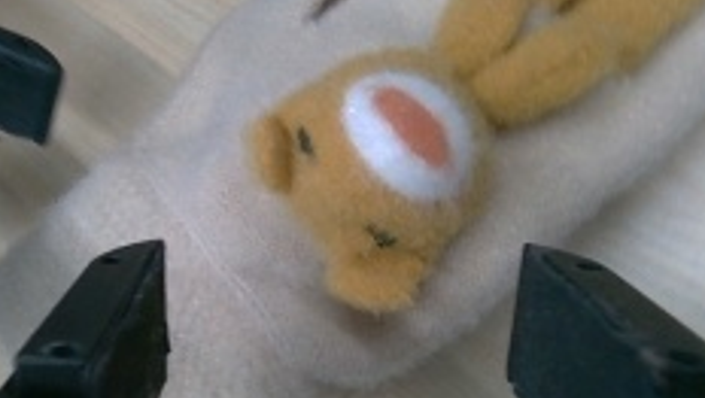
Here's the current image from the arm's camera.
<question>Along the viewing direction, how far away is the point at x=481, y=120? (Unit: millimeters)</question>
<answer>123 millimeters</answer>
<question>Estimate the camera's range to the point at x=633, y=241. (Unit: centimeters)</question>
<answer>15.0 centimeters</answer>
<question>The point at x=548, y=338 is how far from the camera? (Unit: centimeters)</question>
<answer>9.2 centimeters</answer>
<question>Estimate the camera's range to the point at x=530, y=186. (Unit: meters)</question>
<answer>0.135 meters</answer>
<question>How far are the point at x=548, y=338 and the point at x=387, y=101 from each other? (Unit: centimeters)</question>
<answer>4.4 centimeters</answer>
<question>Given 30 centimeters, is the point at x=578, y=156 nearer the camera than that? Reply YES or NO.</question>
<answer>YES</answer>
